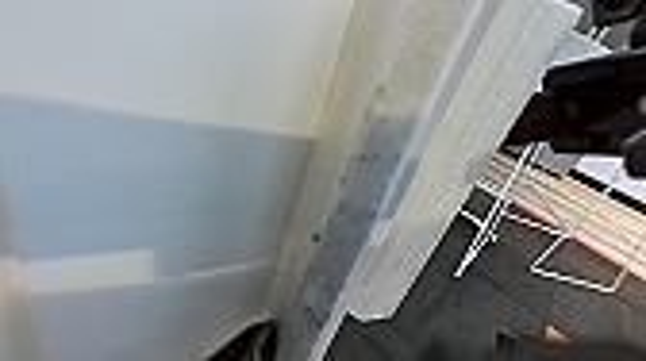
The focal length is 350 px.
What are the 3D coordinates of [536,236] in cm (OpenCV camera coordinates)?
(138.2, 29.6, 217.8)

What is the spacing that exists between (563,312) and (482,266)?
38.8 cm

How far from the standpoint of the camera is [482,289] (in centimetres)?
159.2

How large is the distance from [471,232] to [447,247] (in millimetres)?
294

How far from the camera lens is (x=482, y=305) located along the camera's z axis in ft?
4.928

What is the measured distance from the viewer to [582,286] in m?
1.836

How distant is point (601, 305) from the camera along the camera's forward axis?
172.2 cm

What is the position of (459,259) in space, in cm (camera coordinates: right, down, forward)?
(71.4, 35.3, 174.3)

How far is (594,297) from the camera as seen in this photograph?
176.5cm

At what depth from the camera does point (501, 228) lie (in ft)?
6.997

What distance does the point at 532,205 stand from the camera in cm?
250.7

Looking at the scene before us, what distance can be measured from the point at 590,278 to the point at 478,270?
0.745 m

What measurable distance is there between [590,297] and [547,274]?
208 millimetres

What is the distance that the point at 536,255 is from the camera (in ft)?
6.465

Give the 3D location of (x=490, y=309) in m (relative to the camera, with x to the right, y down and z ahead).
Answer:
(0.748, 0.521, 1.497)

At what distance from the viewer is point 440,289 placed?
1520 millimetres
